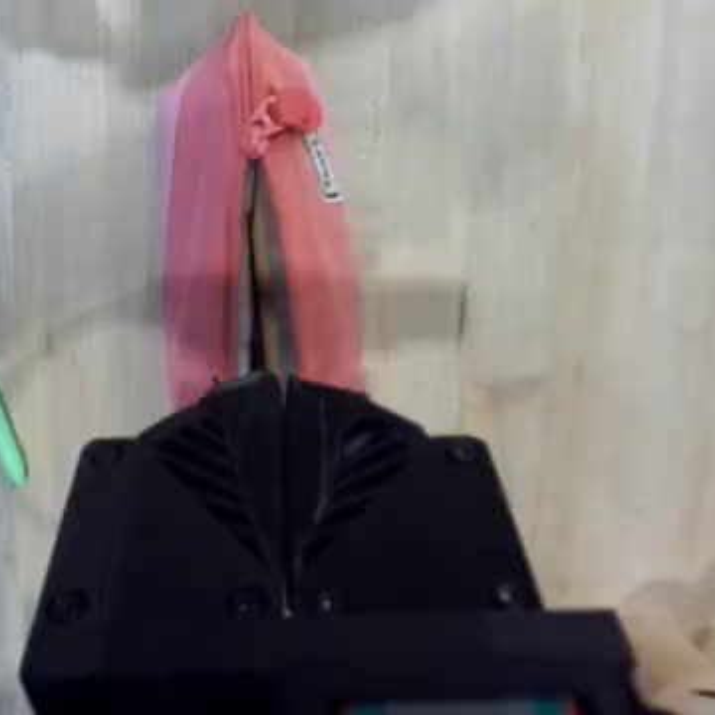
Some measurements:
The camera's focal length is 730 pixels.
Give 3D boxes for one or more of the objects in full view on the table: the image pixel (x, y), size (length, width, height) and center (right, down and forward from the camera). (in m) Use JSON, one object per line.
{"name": "pink fabric pencil case", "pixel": [249, 98], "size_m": [0.150, 0.085, 0.091], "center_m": [-0.045, -0.061, 0.314]}

